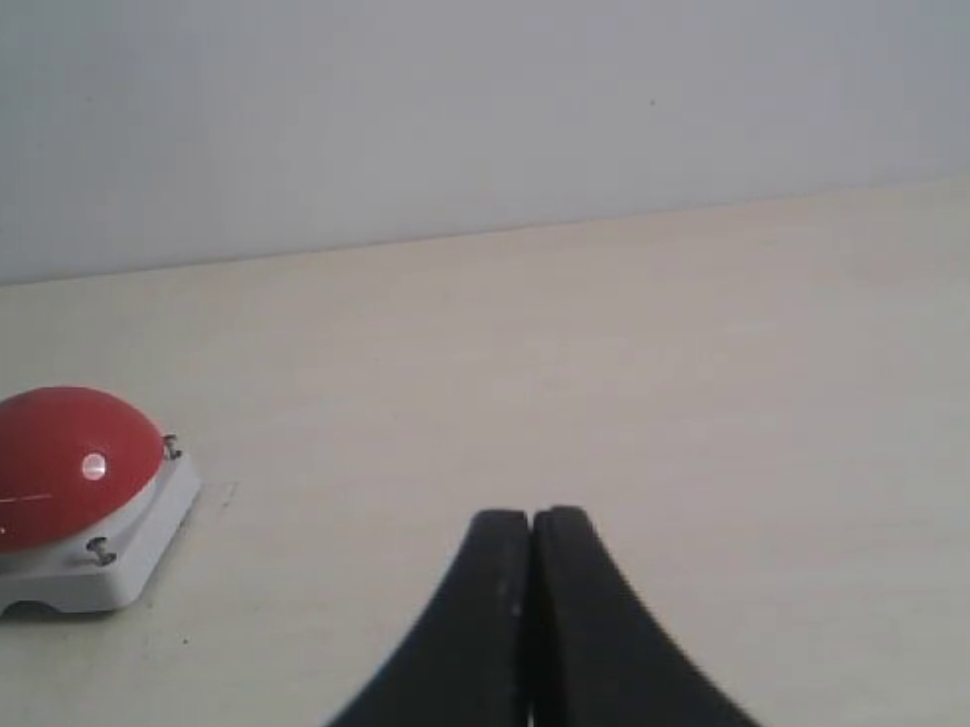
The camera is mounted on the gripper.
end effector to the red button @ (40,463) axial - 24.3 cm
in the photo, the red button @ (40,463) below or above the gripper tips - Above
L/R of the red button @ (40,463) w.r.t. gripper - Left
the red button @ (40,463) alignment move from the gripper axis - Left: 18.8 cm / down: 11.8 cm
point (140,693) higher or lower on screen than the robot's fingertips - Lower
